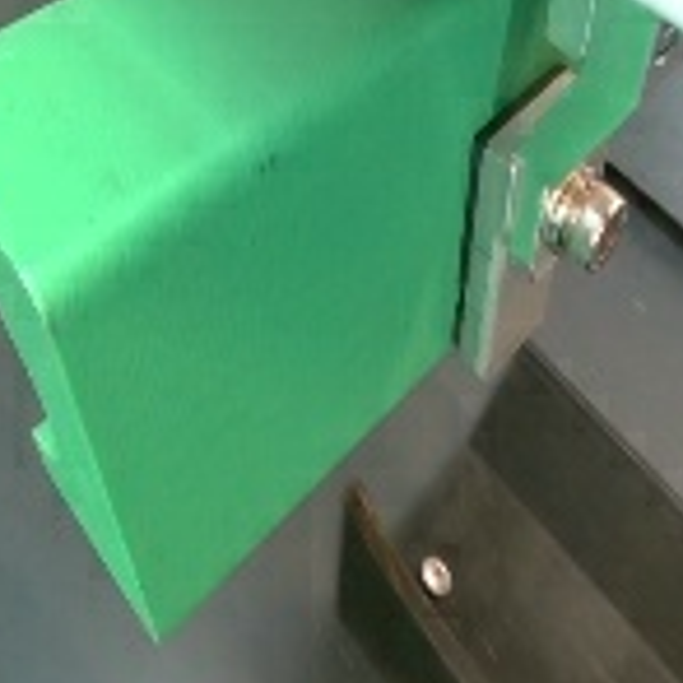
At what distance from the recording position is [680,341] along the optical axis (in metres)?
0.34

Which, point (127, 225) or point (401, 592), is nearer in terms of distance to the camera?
point (127, 225)

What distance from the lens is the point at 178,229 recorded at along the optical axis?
8.7 cm

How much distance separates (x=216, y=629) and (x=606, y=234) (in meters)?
0.20

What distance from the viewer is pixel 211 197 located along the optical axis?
89mm

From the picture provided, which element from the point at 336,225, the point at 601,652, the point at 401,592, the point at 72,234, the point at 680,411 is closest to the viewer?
the point at 72,234

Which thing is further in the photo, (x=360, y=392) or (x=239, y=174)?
(x=360, y=392)

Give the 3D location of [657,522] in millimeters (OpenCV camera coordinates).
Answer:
(118, 51, 263)

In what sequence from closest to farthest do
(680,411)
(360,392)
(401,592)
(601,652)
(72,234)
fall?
(72,234)
(360,392)
(401,592)
(601,652)
(680,411)

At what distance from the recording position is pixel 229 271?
9.6 cm

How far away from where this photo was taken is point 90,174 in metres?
0.09

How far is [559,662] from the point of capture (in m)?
0.26

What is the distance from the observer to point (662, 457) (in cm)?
31.0

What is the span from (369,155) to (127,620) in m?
0.21

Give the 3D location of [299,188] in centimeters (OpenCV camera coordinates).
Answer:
(-0.5, -1.5, 9.8)

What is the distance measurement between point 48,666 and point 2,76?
211mm

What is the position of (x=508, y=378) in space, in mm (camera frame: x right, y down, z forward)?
(68, 11, 291)

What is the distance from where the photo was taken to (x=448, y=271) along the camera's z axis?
138mm

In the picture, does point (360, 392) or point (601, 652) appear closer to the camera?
point (360, 392)

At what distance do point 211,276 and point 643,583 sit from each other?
229mm

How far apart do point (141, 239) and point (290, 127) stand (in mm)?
22

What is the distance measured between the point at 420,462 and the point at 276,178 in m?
0.22

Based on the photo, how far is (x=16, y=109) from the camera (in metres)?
0.09
